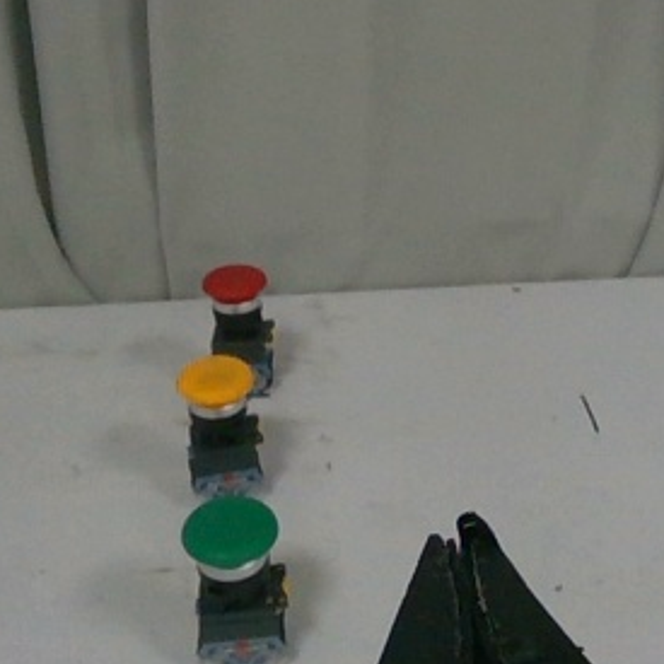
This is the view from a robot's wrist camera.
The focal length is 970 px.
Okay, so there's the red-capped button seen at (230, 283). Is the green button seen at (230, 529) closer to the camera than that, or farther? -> Closer
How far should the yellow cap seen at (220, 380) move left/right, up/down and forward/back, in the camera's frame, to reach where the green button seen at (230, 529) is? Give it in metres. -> Right: 0.015 meters, down: 0.056 meters, back: 0.087 meters
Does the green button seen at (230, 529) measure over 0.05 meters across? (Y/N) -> N
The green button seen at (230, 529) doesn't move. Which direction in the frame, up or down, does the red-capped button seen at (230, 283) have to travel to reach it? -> Down
